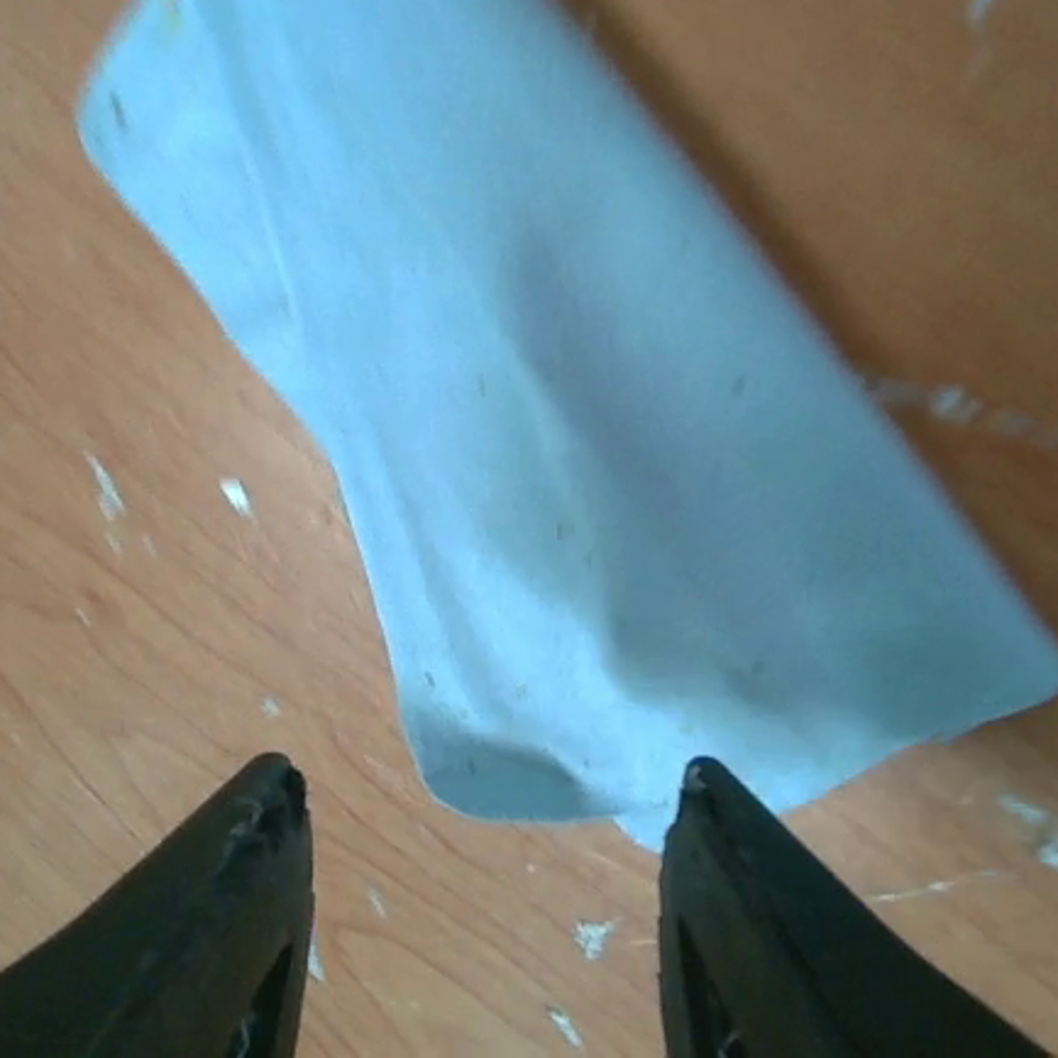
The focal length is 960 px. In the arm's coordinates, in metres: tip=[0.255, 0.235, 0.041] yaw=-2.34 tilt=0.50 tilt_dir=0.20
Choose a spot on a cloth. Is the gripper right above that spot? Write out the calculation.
Cloth: pixel (656, 546)
Going straight down, the gripper lands at: (577, 687)
Gap right in the image: about 0.009 m
Gap up in the image: about 0.020 m
Image right, in the arm's axes = (cos(yaw), sin(yaw)) = (cos(-2.34), sin(-2.34)) = (-0.696, -0.718)
Image up, in the arm's axes = (-sin(yaw), cos(yaw)) = (0.718, -0.696)
Move = gap right * image right + gap up * image up = 0.009 * (-0.696, -0.718) + 0.020 * (0.718, -0.696) = (0.008, -0.020) m
Target = tip + move = (0.255, 0.235) + (0.008, -0.020) = (0.263, 0.215) m
Distance to move = sqrt(0.008^2 + (-0.020)^2) = 0.022 m
Lined up (within 0.02 m)? 0.022 >= 0.02, so no
